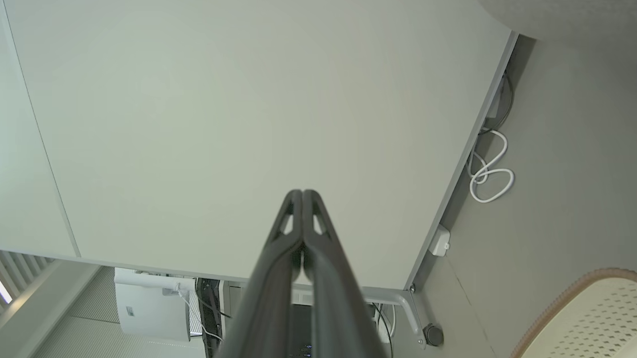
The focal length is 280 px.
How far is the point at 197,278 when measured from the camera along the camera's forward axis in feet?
3.529

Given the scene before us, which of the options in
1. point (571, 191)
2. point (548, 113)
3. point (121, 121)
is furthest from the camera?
point (121, 121)

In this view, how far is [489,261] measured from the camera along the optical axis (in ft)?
2.398

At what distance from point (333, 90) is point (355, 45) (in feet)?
0.359

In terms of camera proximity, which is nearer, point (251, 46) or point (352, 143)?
point (251, 46)

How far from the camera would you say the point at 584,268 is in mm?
488

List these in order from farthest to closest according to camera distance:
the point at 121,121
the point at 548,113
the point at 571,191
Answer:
the point at 121,121, the point at 548,113, the point at 571,191

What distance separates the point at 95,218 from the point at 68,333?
2.260m

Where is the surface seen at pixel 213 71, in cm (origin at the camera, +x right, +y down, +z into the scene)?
(-24.7, -25.3, 64.6)

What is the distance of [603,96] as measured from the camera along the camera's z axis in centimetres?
49.2

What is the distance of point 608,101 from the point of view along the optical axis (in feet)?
1.584

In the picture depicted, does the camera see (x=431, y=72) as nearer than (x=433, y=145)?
Yes

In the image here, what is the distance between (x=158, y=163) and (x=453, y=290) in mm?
949

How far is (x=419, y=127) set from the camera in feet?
2.412

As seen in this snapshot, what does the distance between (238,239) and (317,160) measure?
378 millimetres

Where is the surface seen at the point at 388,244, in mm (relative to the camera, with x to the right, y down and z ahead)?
(228, 217, 926)

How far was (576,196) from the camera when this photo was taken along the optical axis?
1.718ft

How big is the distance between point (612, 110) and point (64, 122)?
1187mm

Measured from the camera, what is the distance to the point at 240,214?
2.774ft

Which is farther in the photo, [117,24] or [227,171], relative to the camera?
[227,171]

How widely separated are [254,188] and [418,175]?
471 millimetres

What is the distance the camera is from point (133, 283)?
108.2 centimetres

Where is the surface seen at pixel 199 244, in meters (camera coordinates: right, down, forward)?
(-0.395, 0.218, 0.899)
